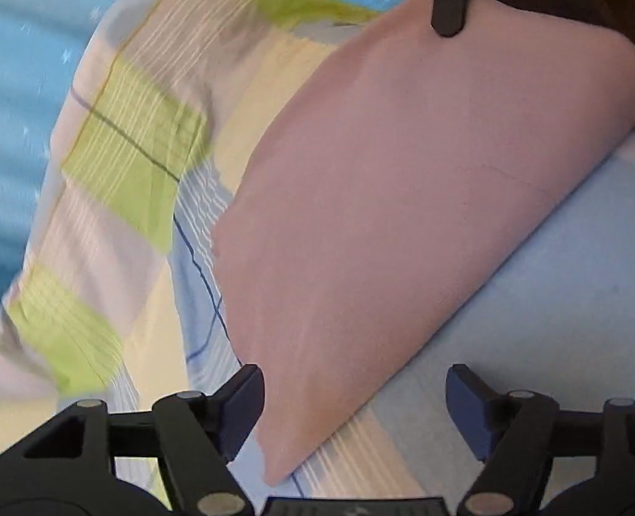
[INFO] the surface at (102, 69) depth estimate: 17.4 in.
[INFO] foreground pick, the surface at (506, 282) vs the surface at (441, 153): The surface at (506, 282).
[INFO] distance camera to the surface at (296, 212): 10.3 in.
